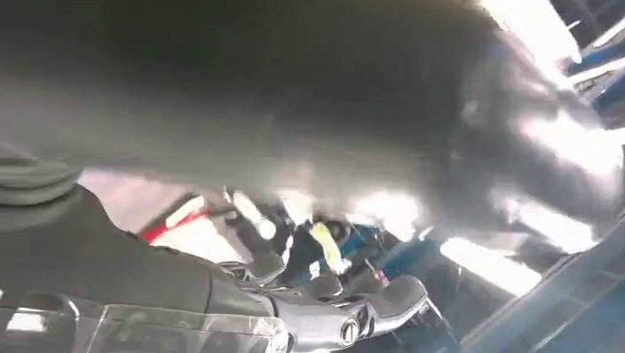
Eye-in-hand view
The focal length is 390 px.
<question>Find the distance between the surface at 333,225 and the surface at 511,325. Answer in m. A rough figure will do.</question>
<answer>1.2 meters.</answer>
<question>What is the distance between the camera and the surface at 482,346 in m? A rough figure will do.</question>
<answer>2.1 meters.</answer>
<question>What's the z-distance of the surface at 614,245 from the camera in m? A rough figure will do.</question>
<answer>2.2 meters.</answer>
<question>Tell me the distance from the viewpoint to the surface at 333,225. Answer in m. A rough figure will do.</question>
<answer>2.2 meters.</answer>
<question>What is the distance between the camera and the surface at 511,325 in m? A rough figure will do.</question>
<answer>2.1 meters.</answer>
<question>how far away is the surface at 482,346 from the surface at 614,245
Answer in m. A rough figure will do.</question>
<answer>1.0 meters.</answer>
